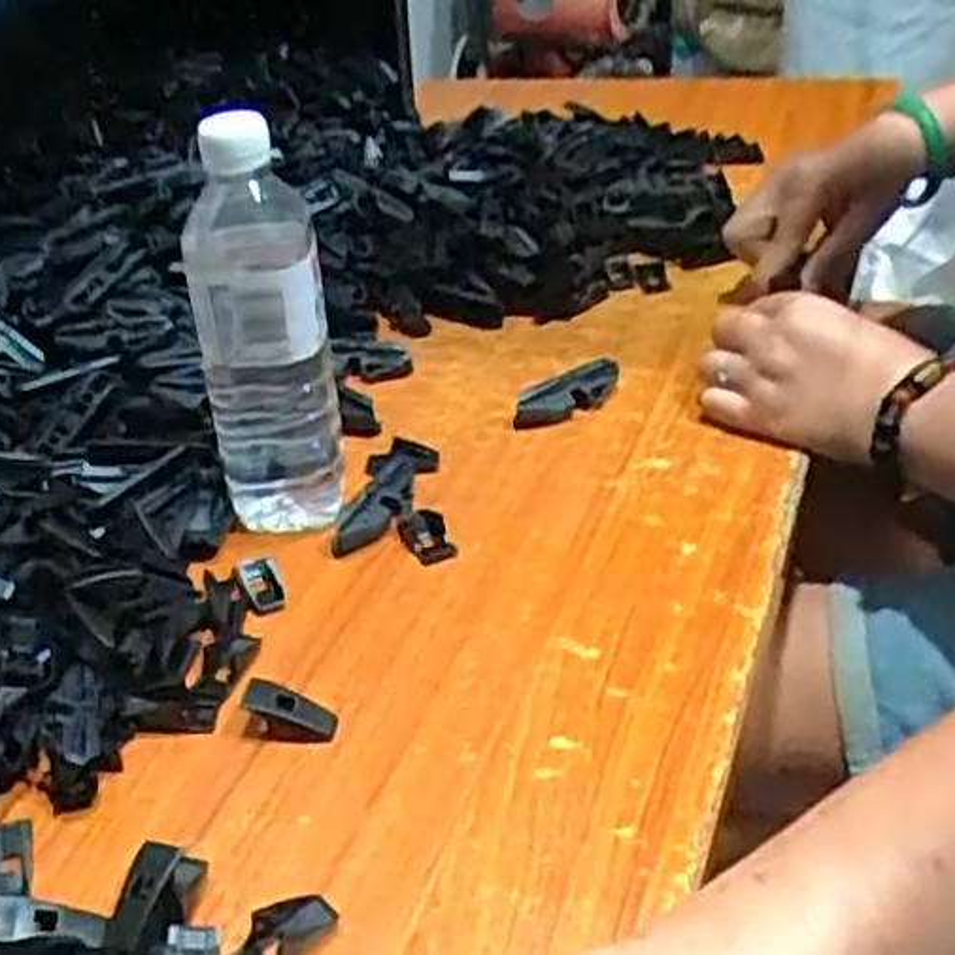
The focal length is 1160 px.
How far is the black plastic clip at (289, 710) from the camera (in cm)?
49.2
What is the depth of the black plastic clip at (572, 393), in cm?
68.2
